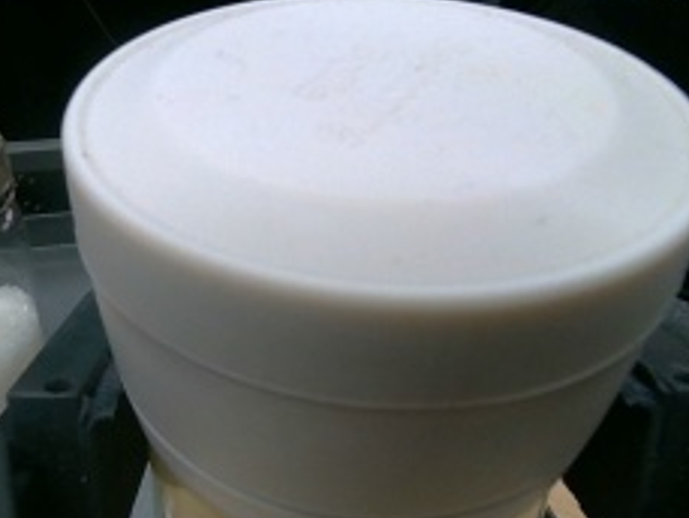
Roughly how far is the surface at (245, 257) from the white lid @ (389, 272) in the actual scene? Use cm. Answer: Looks like 1.0 cm.
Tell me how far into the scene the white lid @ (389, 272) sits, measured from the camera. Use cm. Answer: About 4.7 cm.
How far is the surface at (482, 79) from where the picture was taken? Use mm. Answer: Looks like 69 mm.
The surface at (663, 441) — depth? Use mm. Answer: Its depth is about 72 mm.
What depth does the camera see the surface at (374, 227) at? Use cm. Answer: About 5.0 cm.
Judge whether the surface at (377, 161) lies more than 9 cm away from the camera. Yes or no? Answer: No.
